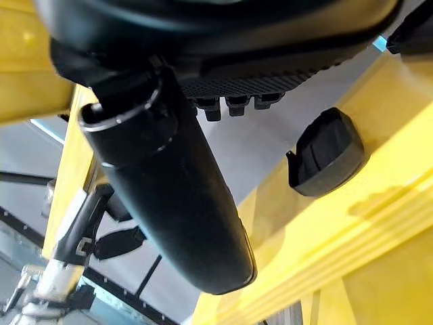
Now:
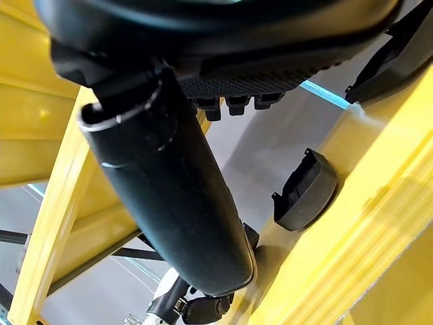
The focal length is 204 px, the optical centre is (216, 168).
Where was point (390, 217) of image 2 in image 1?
[417, 208]
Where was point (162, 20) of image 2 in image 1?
on the gripper
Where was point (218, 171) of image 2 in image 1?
on the gripper
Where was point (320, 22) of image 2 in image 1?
on the gripper
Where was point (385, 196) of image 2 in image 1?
[418, 188]
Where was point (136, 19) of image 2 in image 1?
on the gripper
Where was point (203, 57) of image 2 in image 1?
on the gripper
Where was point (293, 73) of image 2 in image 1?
on the gripper
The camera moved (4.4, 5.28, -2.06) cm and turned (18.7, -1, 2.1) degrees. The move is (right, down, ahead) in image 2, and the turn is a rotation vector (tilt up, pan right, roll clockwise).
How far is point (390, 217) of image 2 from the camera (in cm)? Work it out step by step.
In image 1: (417, 208)
Lens distortion: small
With the camera's turn undone = (417, 208) rotated by (-18.7, 1, -2.1) degrees = (453, 277)
Disparity in x = 453 - 390 = 63 px
Pixels from centre = 453 - 216 = 237 px
Depth = (focal length * move right - pixels from centre * move ahead) / disparity = (204 * 4.4 - 237 * (-2.06)) / 63 = (897.6 - (-488.22)) / 63 = 1385.82 / 63 = 22.0 cm
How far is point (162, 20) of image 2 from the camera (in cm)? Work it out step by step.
In image 1: it moves with the camera, so can't triangulate
Depth by eye ≈ 4.3 cm
